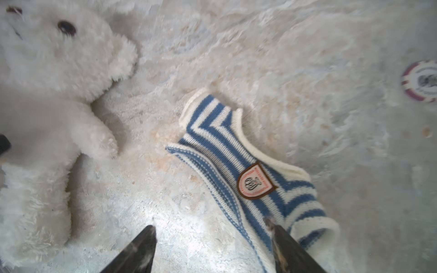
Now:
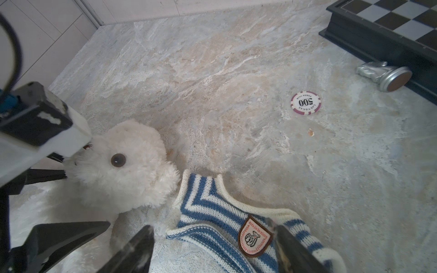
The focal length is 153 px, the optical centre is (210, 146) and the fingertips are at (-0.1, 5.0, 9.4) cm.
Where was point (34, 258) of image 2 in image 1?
out of view
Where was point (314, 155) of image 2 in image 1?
[425, 167]
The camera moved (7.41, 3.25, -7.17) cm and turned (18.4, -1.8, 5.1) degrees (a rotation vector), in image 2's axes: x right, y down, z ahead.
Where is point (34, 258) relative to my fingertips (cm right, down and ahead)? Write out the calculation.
In image 1: out of view, so can't triangulate
Depth by eye: about 11.4 cm
Right of the camera: about -13.3 cm
Down from the camera: about 7.8 cm
From the fingertips = (right, down, depth) - fingertips = (-13.3, 7.8, 11.4) - (-0.1, 5.0, 9.4) = (-13.2, 2.8, 2.0) cm
Between the fingers? no
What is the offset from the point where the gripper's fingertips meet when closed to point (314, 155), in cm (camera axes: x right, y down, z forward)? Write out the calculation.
In image 1: (425, 167)
Lens distortion: small
Without the rotation = (425, 167) rotated by (-18.4, 1.8, -5.1) degrees = (463, 200)
Parallax in x = 463 - 314 = 149 px
Pixels from centre = 463 - 210 = 253 px
Depth = (focal length * move right - pixels from centre * move ahead) / parallax = (153 * 7.41 - 253 * (-7.17)) / 149 = (1133.73 - (-1814.01)) / 149 = 2947.74 / 149 = 19.8 cm
Right of the camera: about 13.5 cm
Down from the camera: about 1.0 cm
From the fingertips = (right, down, depth) - fingertips = (13.5, 1.0, 19.8) - (-0.1, 5.0, 9.4) = (13.6, -4.0, 10.4) cm
Between the fingers? no
